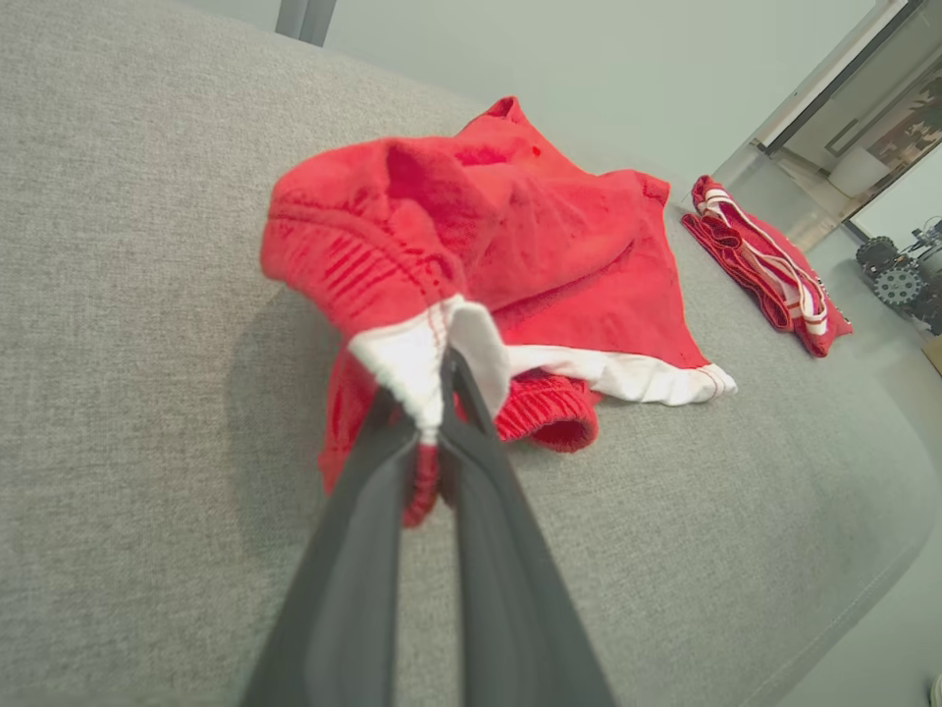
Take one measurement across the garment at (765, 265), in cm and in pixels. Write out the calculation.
Actual span ≈ 17.5 cm
Edge pixels: (694, 185), (832, 340)
Span in pixels = √((832 − 694)² + (340 − 185)²) = 208 px
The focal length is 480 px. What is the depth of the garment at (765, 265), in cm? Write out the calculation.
Depth = focal length × actual span ÷ span in pixels = 480 × 17.5 ÷ 208 = 40.4 cm
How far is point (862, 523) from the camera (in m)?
0.29
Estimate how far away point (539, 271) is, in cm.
19.9
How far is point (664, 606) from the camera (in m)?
0.18
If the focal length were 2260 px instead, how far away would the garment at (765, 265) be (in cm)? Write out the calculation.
Depth = focal length × actual span ÷ span in pixels = 2260 × 17.5 ÷ 208 = 190.1 cm
